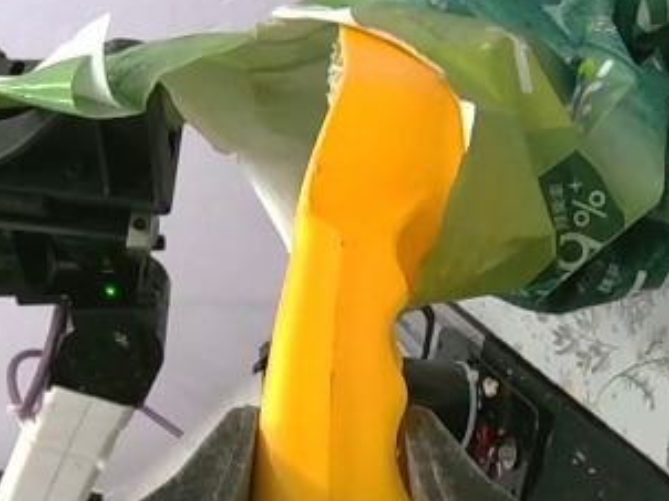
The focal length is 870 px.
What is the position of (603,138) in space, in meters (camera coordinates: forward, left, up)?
(0.233, -0.072, 0.030)

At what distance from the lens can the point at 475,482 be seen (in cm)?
10.7

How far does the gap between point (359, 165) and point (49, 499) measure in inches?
18.42

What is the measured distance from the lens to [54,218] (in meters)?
0.381

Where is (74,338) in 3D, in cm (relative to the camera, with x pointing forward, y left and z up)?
(48.6, 14.5, -4.9)

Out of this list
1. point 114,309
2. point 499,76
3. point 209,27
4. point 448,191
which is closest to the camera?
point 448,191

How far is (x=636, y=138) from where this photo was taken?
0.766 feet

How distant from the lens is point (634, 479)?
1.308 feet

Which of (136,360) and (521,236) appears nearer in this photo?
(521,236)

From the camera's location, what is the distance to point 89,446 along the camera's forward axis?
0.544 m

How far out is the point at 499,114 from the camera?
0.213 metres

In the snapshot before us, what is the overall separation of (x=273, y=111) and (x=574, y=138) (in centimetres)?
8.2

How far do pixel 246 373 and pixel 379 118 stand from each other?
0.703m

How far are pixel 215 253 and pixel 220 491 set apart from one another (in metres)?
0.755

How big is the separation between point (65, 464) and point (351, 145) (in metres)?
0.433

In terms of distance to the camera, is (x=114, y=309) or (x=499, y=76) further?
(x=114, y=309)

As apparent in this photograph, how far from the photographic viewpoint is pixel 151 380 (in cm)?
51.4

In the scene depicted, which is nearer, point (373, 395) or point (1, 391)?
point (373, 395)

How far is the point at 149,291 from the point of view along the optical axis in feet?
1.633

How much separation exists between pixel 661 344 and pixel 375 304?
28.1 cm

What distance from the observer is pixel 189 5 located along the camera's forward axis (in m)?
0.808

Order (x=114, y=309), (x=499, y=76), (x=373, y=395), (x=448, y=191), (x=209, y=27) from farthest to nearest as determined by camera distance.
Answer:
(x=209, y=27)
(x=114, y=309)
(x=499, y=76)
(x=448, y=191)
(x=373, y=395)

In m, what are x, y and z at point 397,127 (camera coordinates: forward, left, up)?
(0.197, -0.014, 0.027)
